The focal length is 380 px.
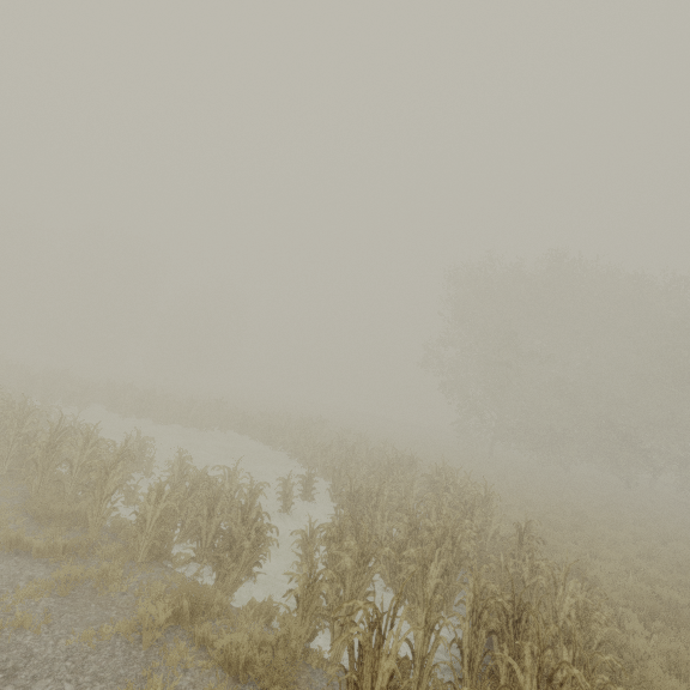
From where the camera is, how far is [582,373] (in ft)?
107

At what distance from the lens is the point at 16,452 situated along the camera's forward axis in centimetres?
1039

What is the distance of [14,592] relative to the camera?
5.63 meters

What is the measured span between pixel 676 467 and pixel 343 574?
28.8 m

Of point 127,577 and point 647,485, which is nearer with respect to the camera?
point 127,577

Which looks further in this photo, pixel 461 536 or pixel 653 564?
pixel 653 564

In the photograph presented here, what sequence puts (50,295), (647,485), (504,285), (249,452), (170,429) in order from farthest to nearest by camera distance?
(50,295), (647,485), (504,285), (170,429), (249,452)

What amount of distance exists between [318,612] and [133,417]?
2295 centimetres

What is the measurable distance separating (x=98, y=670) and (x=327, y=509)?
9.90 meters

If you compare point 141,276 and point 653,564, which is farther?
point 141,276

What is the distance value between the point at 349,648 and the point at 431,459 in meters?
22.6

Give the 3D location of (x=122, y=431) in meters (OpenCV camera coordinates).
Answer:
(-12.37, 4.90, 21.40)

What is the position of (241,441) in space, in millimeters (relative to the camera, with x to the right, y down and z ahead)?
(-6557, 6179, 24239)

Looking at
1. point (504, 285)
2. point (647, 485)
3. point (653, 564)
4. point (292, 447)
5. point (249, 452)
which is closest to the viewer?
point (653, 564)

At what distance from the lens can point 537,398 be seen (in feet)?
95.5

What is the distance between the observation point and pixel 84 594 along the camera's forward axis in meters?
5.86

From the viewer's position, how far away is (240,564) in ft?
23.1
